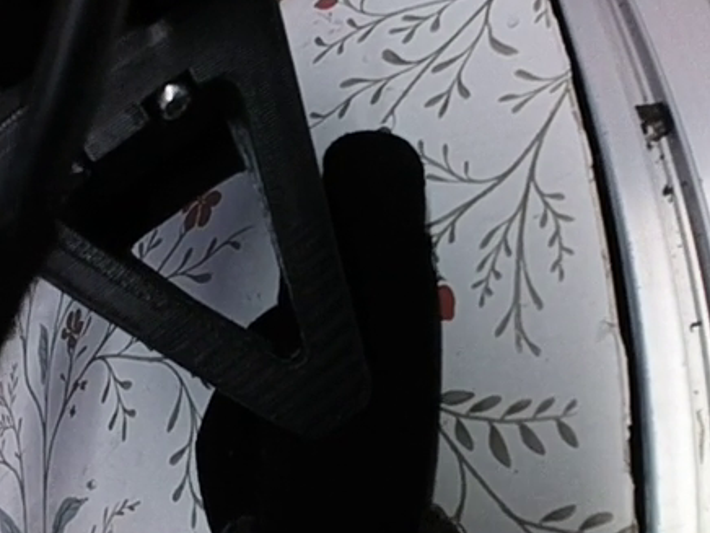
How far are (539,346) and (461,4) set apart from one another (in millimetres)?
107

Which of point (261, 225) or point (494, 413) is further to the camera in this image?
point (261, 225)

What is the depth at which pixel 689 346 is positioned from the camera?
0.093 m

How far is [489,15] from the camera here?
0.147m

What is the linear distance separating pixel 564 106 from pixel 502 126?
1.6 centimetres

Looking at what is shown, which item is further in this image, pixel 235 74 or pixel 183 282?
pixel 183 282

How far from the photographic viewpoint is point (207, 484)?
5.02 inches

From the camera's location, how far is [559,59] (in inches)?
5.10

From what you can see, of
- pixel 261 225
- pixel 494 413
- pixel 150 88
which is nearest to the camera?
pixel 150 88

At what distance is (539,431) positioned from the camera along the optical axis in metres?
0.101

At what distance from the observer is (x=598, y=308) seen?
104mm

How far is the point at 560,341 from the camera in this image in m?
0.105

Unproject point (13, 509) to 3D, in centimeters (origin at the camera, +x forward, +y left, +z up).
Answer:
(17.5, 13.3, -9.6)

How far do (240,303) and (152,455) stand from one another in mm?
52

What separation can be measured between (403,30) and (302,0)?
5.8 centimetres

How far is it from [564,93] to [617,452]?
0.084 metres

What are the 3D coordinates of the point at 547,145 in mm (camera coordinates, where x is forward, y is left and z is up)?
(123, -45, 28)

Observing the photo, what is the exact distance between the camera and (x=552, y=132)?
0.123 metres

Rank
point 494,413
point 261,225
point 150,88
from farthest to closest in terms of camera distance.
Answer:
point 261,225 > point 494,413 > point 150,88

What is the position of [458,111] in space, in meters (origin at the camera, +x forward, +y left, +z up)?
(0.140, -0.027, 0.040)

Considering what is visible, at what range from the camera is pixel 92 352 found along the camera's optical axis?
0.181 m

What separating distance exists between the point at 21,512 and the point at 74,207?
0.149m
